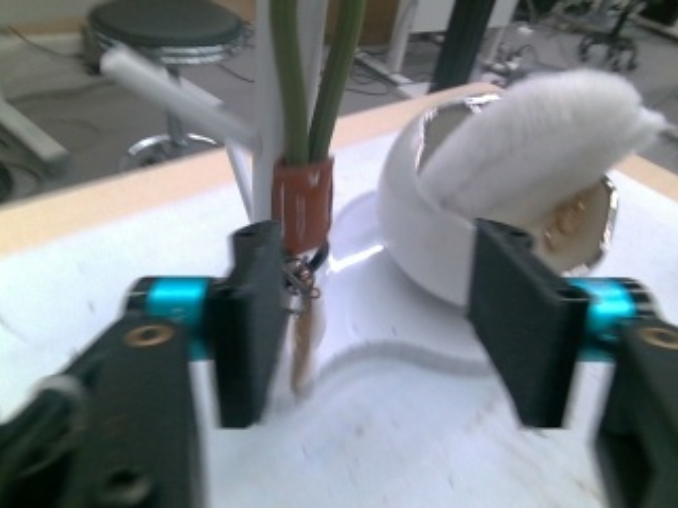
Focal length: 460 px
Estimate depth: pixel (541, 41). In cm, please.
305.5 centimetres.
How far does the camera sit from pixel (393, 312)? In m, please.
0.274 metres.
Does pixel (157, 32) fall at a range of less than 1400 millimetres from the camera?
Yes.
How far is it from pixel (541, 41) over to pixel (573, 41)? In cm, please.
35.3 centimetres.
